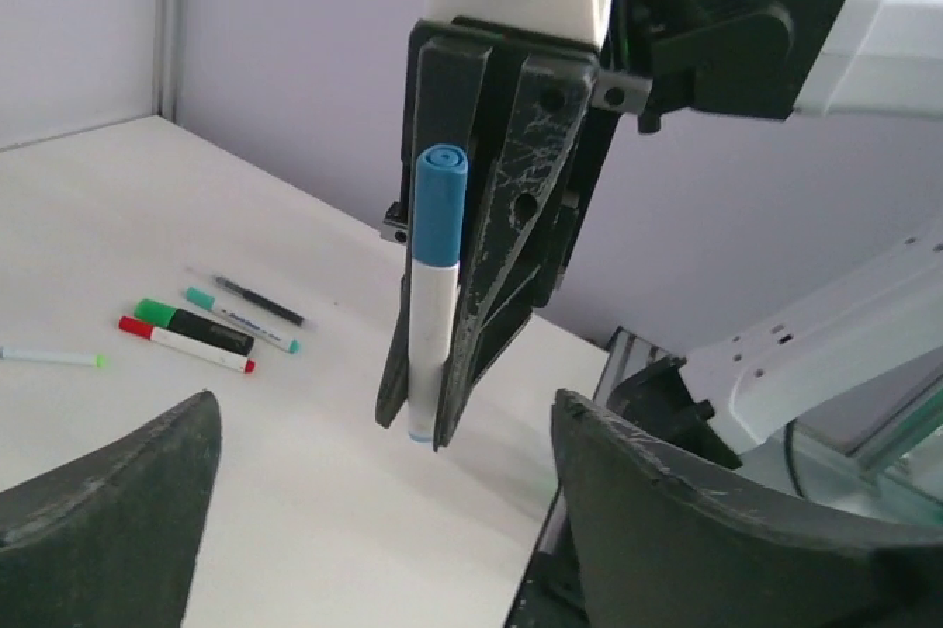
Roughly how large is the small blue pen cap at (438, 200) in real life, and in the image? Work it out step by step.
Actual size ≈ 3.1 cm
Edges: (431, 266), (444, 146)
Size in the image = √((444 - 431)² + (266 - 146)²) = 121 px
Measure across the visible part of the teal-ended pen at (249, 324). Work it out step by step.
Actual size ≈ 12.0 cm
Edges: (187, 292), (297, 349)
Size in the image = √((297 - 187)² + (349 - 292)²) = 124 px
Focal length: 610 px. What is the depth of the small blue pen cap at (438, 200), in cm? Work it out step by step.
Depth = focal length · actual size / size in the image = 610 · 3.1 / 121 = 15.6 cm
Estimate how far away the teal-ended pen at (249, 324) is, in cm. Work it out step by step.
Depth = focal length · actual size / size in the image = 610 · 12.0 / 124 = 59.0 cm
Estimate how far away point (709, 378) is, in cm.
41.0
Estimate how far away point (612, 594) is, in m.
0.109
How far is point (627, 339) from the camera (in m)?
0.739
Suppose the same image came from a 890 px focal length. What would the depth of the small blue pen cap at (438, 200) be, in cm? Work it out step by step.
Depth = focal length · actual size / size in the image = 890 · 3.1 / 121 = 22.8 cm
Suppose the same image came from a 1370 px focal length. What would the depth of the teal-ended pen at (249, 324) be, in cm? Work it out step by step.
Depth = focal length · actual size / size in the image = 1370 · 12.0 / 124 = 132.6 cm
